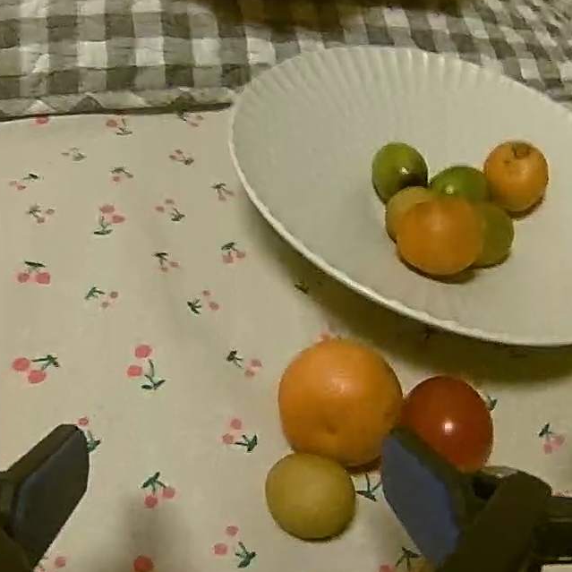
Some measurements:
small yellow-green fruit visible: yep
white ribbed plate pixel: (317,111)
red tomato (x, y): (451,420)
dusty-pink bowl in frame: nope
